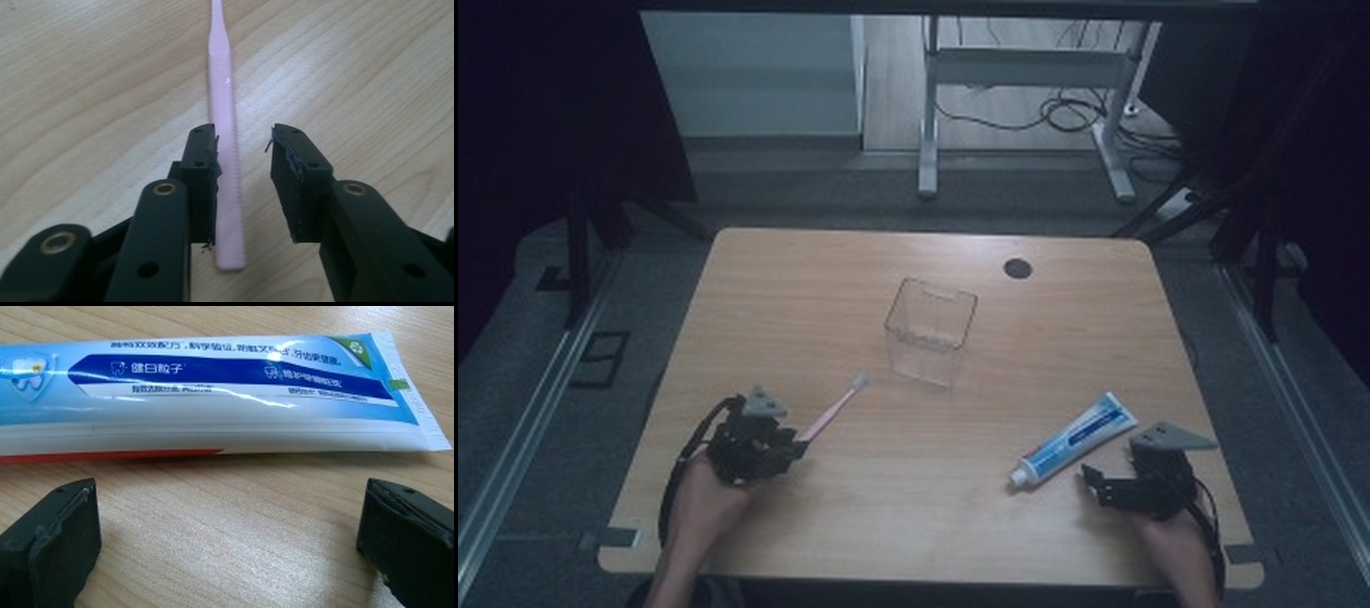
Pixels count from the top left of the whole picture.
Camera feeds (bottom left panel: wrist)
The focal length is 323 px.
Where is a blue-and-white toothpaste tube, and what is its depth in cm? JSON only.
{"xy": [156, 397], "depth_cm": 9.8}
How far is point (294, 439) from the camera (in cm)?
10.6
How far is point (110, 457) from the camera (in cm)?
10.8
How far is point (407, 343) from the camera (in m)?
0.15
